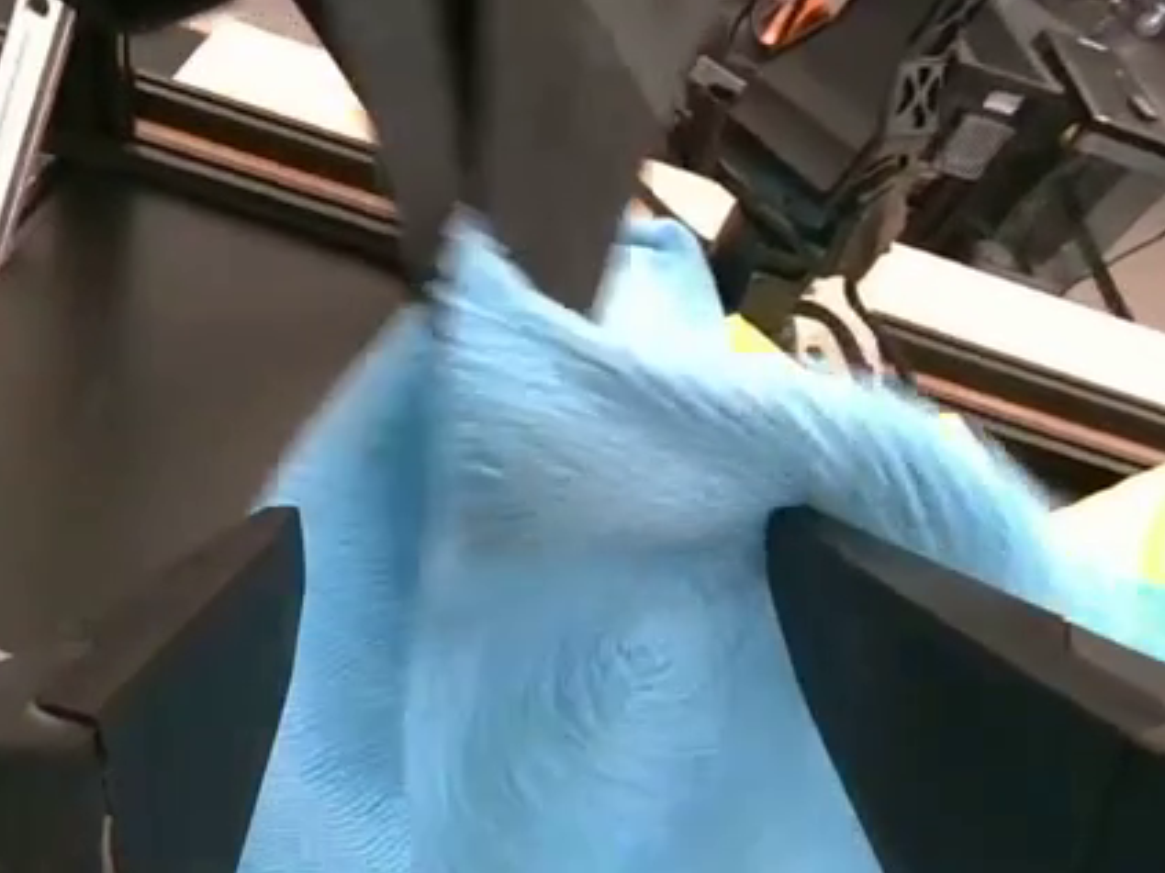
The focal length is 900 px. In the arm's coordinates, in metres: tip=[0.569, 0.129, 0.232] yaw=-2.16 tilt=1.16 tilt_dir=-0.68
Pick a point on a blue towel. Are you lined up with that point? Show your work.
Blue towel: at (549, 728)
Going straight down, the gripper lands at: (547, 543)
Gap right in the picture ≈ 0.007 m
Gap up in the picture ≈ -0.012 m
Picture right, in the arm's axes = (cos(yaw), sin(yaw)) = (cos(-2.16), sin(-2.16)) = (-0.556, -0.831)
Picture up, in the arm's axes = (-sin(yaw), cos(yaw)) = (0.831, -0.556)
Move = gap right × picture right + gap up × picture up = 0.007 × (-0.556, -0.831) + (-0.012) × (0.831, -0.556) = (-0.014, 0.001) m
Goal = tip + move = (0.569, 0.129) + (-0.014, 0.001) = (0.555, 0.130) m
Length of the move = √((-0.014)² + 0.001²) = 0.014 m
Lined up (within 0.02 m)? 0.014 < 0.02, so yes
